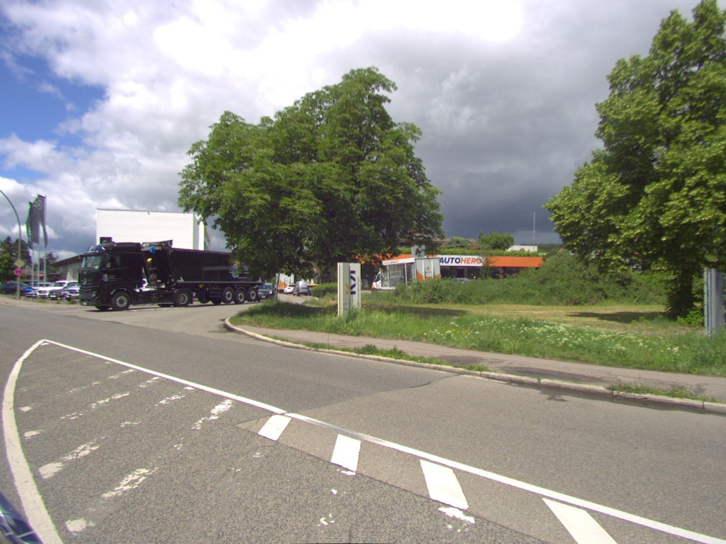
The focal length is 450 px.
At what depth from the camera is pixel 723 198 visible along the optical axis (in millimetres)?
15173

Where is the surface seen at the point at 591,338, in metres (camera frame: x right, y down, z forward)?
(5.40, 1.54, 10.90)

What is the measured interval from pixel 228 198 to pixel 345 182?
14.9 feet

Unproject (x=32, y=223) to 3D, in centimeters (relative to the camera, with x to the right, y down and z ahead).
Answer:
(-3039, -437, 4063)

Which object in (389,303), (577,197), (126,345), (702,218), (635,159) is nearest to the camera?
(126,345)

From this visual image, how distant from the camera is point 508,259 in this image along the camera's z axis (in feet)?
186

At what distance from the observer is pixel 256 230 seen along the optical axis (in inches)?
606

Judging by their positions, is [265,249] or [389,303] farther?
[389,303]

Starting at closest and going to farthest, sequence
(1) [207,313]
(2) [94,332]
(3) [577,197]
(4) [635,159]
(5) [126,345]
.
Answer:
(5) [126,345], (2) [94,332], (4) [635,159], (3) [577,197], (1) [207,313]

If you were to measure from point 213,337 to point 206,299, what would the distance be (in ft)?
65.6

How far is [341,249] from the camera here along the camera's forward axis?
17.2m

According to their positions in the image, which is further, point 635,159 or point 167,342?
point 635,159

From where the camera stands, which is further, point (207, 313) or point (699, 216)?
point (207, 313)

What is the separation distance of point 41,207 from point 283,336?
37845 millimetres

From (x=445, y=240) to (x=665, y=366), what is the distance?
1407 cm

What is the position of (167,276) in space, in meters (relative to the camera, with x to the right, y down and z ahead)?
(-11.85, 0.26, 27.05)

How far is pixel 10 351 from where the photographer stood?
9333 millimetres

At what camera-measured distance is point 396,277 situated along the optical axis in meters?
39.8

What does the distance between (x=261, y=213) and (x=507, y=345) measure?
9.27 m

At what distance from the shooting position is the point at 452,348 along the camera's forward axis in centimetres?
1062

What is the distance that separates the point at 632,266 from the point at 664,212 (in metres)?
2.19

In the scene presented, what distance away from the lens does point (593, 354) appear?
988 centimetres

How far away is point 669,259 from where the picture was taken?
17.3m
